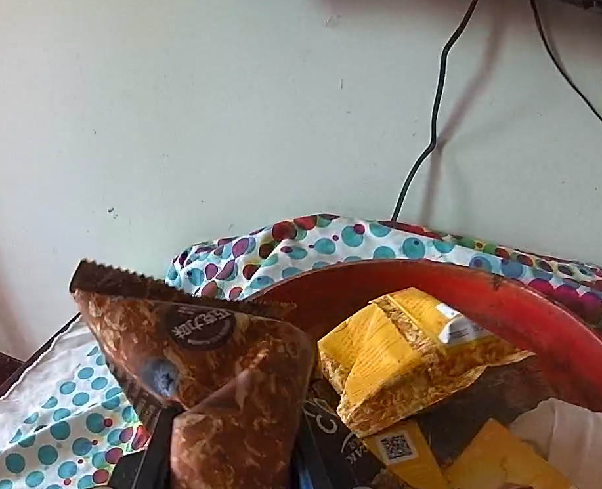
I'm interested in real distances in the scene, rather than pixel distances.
**I'd like to know the distance between point [108, 329] and point [203, 260].**
400 millimetres

**I'd like to know the distance between point [491, 77] and point [361, 62].**
152 millimetres

**I'd like to know the distance between point [50, 188] and point [236, 37].**
451 millimetres

**From this vantage point, how far off is point [108, 329]?**
106 millimetres

**What is the depth separation between point [236, 37] and point [50, 188], the farther of the two?**
185 millimetres

**Has point [491, 77] got more than 200 millimetres of space between it and the camera? Yes or no?**
yes

**Depth-wise, point [203, 260] or point [492, 260]: which comes first?**
point [492, 260]

